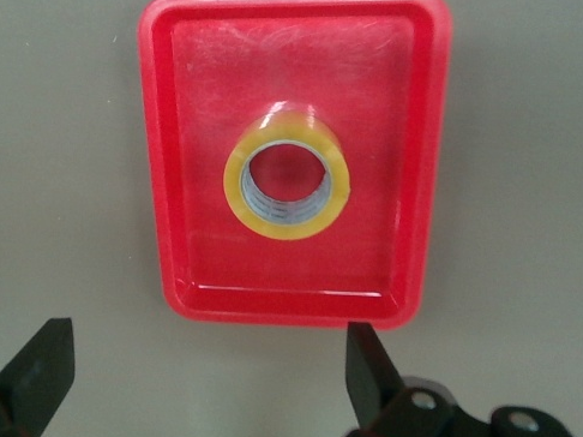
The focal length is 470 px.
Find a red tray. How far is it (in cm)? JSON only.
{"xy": [355, 57], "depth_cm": 41.8}
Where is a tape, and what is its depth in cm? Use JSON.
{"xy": [270, 216], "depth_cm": 43.9}
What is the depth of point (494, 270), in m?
0.475
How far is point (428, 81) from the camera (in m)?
0.397
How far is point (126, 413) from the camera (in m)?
0.602
